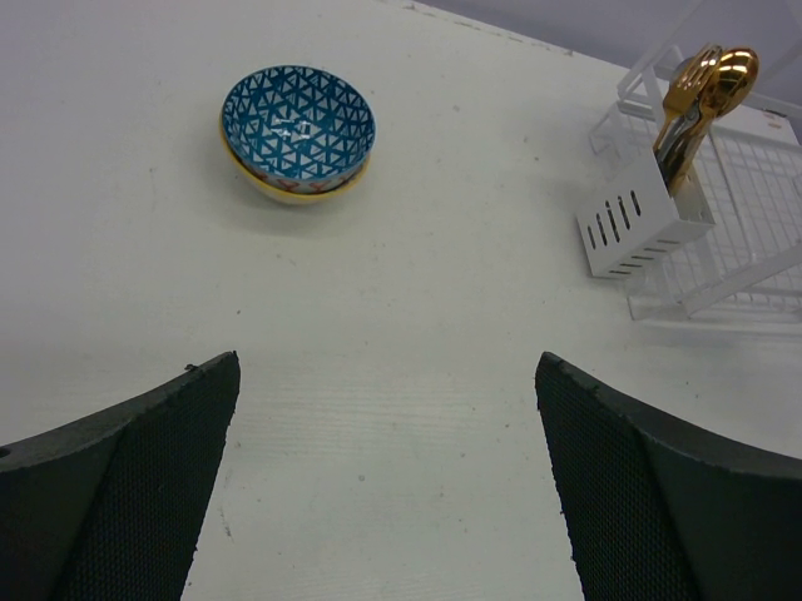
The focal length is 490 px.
Is the blue triangle-patterned bowl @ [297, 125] within 5 centimeters of the gripper's line of approach? Answer yes or no.
Answer:
No
how far ahead along the gripper direction is the blue triangle-patterned bowl
Report lengths in centimeters.
Answer:
32.4 centimeters
